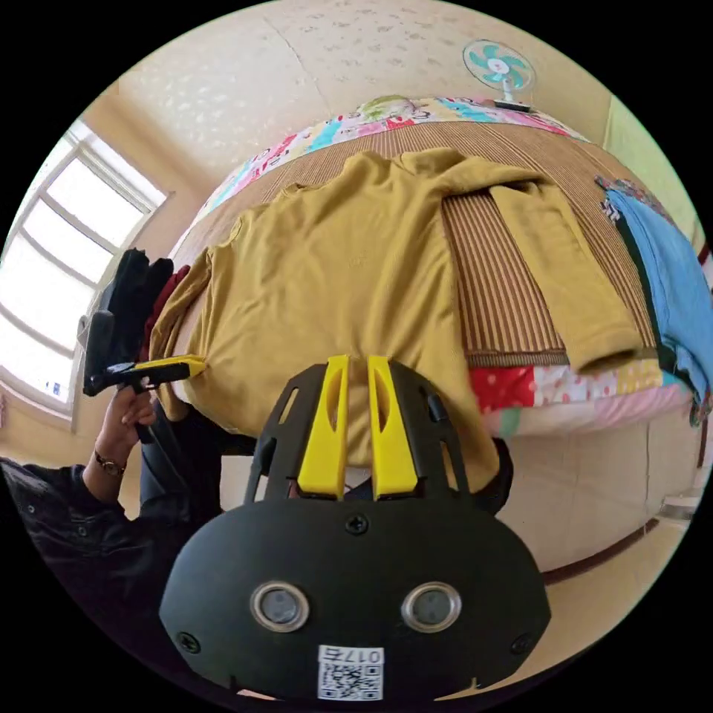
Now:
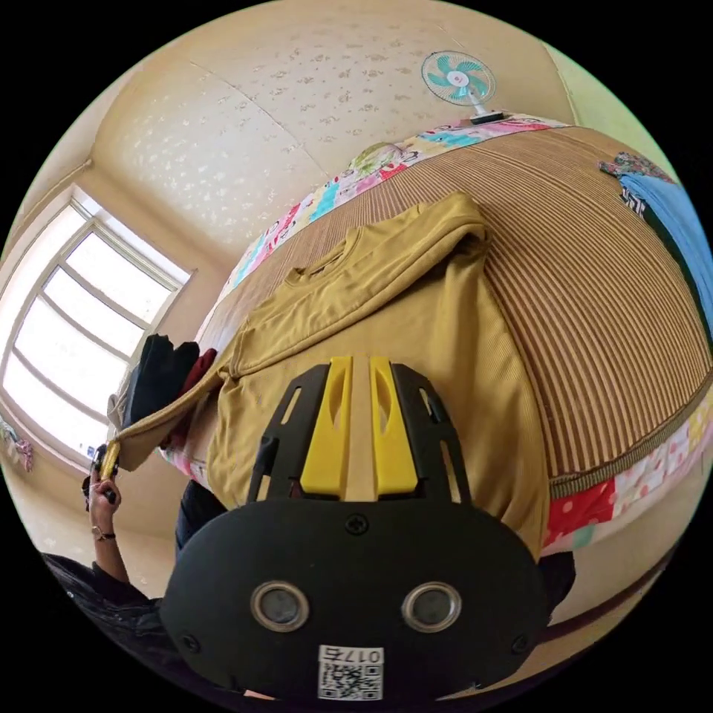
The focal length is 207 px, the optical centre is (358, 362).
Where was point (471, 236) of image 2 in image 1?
moved
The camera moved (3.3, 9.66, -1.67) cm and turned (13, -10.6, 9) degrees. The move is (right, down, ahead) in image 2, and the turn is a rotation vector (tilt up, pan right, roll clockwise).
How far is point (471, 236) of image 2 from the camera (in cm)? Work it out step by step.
Match in image 1: it moved, so can't triangulate
Depth by eye ~ 18.6 cm
